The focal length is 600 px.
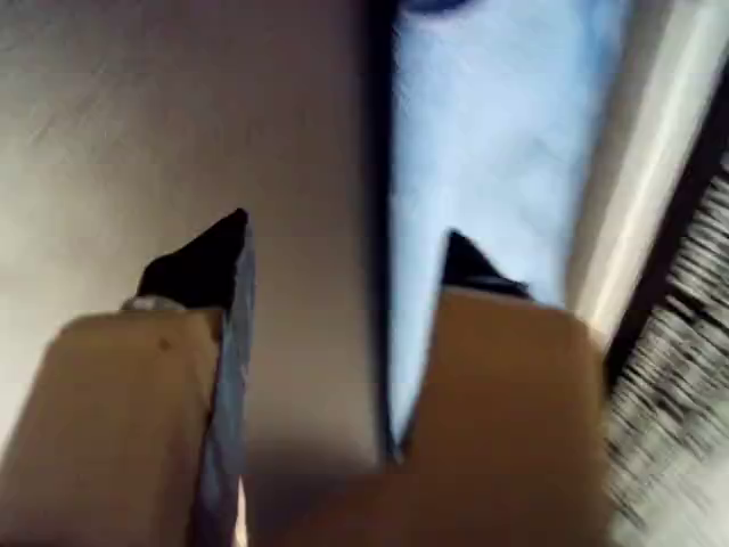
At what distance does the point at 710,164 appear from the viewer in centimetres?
52.1

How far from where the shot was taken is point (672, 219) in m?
0.584

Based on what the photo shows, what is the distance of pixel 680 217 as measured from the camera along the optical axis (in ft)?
1.890
